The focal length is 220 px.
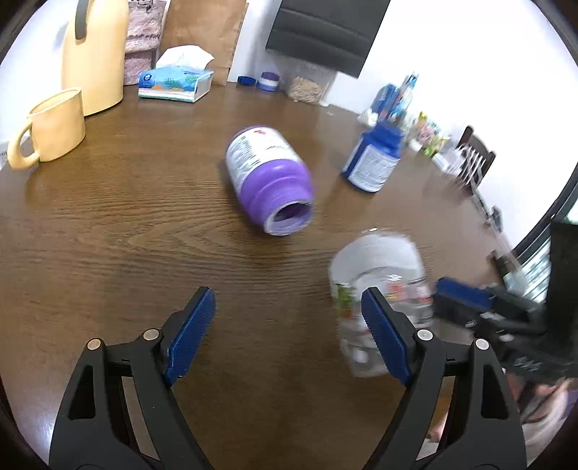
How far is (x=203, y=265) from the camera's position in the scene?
0.520ft

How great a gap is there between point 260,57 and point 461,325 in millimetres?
714

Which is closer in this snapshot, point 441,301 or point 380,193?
point 441,301

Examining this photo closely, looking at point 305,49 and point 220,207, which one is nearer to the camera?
point 220,207

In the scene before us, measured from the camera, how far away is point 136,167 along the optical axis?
0.653 feet

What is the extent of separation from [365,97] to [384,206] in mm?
583

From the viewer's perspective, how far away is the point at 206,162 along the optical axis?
0.239 metres

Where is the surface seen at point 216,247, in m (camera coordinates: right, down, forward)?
(-0.056, 0.014, 0.172)

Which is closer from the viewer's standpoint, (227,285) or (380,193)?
(227,285)

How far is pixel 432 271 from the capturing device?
9.55 inches

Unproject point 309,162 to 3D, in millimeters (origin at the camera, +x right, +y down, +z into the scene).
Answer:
(32, -96, 310)

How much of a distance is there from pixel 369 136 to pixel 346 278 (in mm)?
210

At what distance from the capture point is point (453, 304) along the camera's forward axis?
117mm

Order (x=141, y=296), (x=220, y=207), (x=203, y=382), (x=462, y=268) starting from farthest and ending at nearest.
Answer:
1. (x=462, y=268)
2. (x=220, y=207)
3. (x=141, y=296)
4. (x=203, y=382)

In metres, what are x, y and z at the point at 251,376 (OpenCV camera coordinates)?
(-0.023, 0.092, 0.117)

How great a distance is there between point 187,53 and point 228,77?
0.767 ft

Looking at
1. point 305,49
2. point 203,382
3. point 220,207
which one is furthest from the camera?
point 305,49

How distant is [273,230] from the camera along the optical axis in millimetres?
180

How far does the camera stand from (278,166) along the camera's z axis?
165mm

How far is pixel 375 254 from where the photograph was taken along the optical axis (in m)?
0.132

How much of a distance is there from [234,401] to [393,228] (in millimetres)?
265

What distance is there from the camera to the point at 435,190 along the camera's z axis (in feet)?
1.498

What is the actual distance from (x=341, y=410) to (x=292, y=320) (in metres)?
0.079
